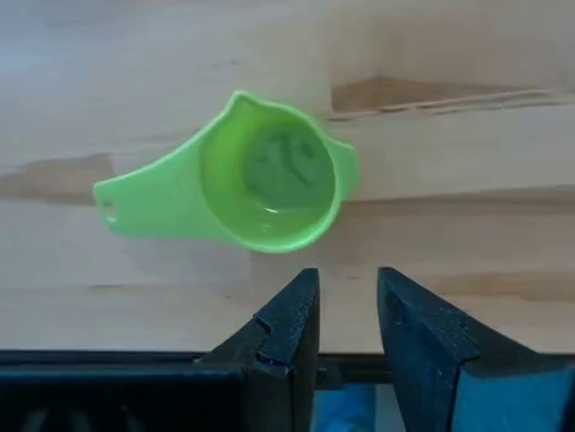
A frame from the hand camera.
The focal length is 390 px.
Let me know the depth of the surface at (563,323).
Close to 19.2 cm.

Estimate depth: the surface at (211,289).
Around 23.7 cm.

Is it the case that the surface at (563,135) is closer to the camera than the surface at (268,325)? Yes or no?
No.

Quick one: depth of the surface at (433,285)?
Its depth is about 20.2 cm.

